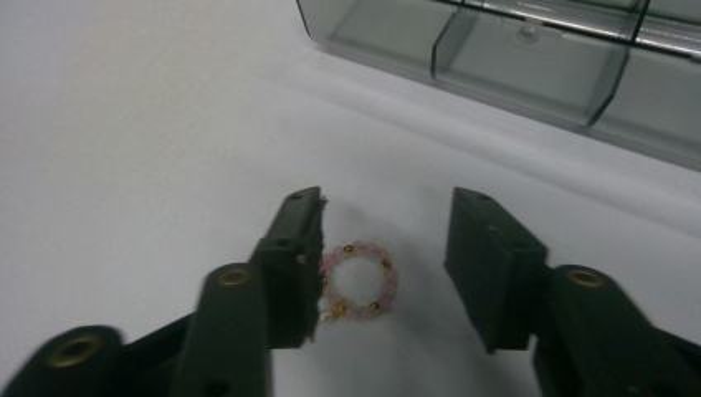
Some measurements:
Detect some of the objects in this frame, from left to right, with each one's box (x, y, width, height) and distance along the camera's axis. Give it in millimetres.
1. clear plastic organizer: [298, 0, 403, 170]; 134 mm
2. pink bead bracelet: [319, 242, 78, 79]; 122 mm

